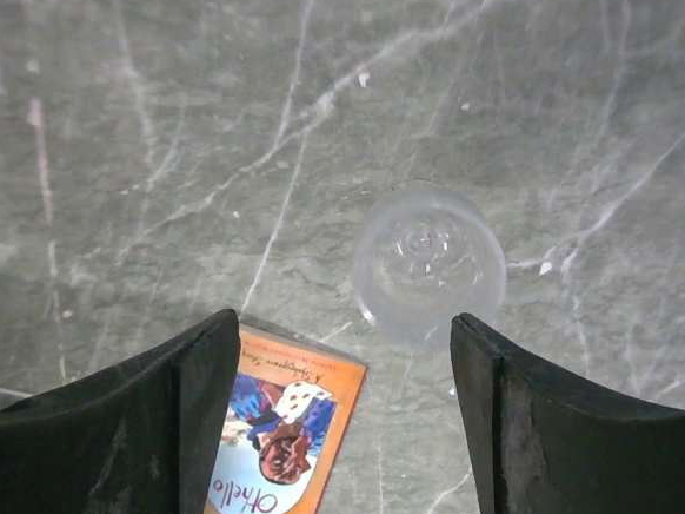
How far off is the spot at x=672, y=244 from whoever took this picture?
Measured from the camera, the spot at x=672, y=244 is 32.7 centimeters away.
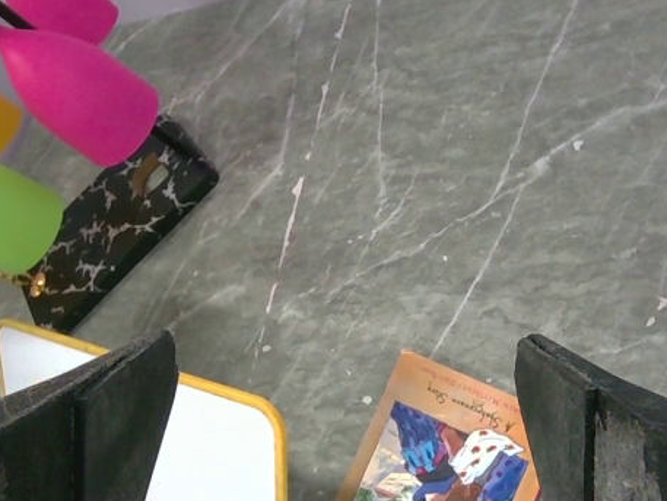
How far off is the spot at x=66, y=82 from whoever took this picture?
Measured from the camera, the spot at x=66, y=82 is 44.0 centimeters away.
